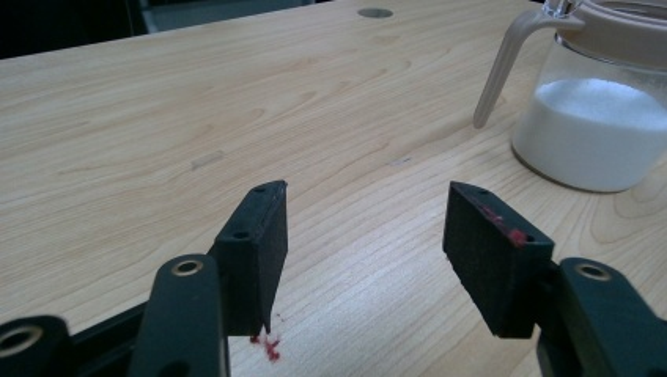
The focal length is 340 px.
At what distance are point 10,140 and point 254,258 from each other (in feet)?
0.884

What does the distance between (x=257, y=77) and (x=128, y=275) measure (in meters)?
0.215

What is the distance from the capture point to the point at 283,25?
42.8cm

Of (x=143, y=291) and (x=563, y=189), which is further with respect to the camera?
(x=563, y=189)

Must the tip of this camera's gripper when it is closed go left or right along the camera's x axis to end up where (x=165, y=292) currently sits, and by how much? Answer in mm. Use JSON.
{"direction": "left", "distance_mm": 39}

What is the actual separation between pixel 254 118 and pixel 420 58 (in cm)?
19.6

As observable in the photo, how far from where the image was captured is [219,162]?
0.222 metres

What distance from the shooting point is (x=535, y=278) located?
0.070 m

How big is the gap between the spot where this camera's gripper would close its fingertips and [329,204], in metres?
0.082

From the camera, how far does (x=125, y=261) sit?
164mm

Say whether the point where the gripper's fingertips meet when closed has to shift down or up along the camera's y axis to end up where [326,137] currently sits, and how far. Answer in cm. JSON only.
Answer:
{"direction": "up", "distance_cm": 4.4}

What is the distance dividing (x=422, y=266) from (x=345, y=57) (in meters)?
0.260

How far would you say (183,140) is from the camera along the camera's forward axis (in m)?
0.239

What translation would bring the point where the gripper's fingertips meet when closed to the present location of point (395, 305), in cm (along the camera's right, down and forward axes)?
(1.7, 4.4, 3.5)

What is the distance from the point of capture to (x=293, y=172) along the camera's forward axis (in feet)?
0.707

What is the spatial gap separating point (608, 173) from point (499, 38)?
0.897 ft

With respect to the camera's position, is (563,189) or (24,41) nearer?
(563,189)

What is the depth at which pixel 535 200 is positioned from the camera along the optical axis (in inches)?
7.83

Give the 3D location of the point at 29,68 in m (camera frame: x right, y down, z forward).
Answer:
(-0.289, -0.115, 0.322)

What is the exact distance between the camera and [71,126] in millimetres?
250

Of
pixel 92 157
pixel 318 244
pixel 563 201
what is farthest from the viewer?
pixel 92 157

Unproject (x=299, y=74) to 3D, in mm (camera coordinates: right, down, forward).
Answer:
(-32, -108, 321)

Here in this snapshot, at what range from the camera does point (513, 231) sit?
7.3 centimetres

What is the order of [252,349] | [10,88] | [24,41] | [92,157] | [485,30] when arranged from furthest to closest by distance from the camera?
[24,41] > [485,30] > [10,88] > [92,157] > [252,349]

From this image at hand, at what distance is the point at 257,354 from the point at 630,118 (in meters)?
0.212

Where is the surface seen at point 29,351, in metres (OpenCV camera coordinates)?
(-0.046, 0.024, 0.051)

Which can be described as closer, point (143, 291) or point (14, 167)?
point (143, 291)
